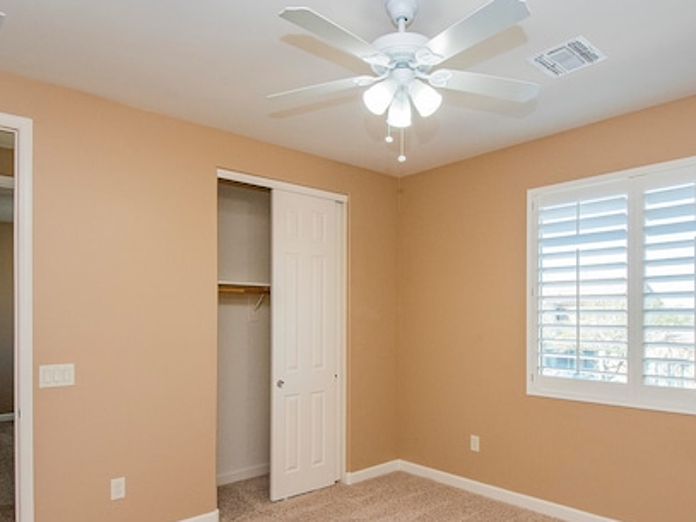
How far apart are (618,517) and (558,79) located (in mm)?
2815

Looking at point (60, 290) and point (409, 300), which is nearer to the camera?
point (60, 290)

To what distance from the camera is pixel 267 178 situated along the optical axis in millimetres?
4185

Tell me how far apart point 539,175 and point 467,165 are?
0.72 meters

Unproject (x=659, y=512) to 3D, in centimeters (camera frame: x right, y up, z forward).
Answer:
(197, -159, 306)

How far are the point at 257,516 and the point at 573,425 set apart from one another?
7.84 ft

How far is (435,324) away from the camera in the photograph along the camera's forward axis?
15.2 ft

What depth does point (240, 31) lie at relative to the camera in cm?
258

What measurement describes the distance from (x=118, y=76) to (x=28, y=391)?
1.83 meters

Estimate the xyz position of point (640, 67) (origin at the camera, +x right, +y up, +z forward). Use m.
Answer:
(1.58, 1.04, 2.80)

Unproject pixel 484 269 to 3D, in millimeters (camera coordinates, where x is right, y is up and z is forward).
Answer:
(1144, -77, 4256)

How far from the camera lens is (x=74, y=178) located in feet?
10.6

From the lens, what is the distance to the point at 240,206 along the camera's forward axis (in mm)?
4674

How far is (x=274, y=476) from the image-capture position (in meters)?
4.03

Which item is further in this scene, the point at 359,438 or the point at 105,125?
the point at 359,438

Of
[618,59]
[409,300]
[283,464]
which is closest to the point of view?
[618,59]

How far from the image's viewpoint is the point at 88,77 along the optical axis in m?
3.12

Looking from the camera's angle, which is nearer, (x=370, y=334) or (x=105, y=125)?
(x=105, y=125)

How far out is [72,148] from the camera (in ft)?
10.7

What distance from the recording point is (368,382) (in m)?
4.70

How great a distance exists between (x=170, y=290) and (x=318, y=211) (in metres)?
1.48

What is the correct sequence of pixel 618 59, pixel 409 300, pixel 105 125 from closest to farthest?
pixel 618 59, pixel 105 125, pixel 409 300

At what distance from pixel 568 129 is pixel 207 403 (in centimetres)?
324
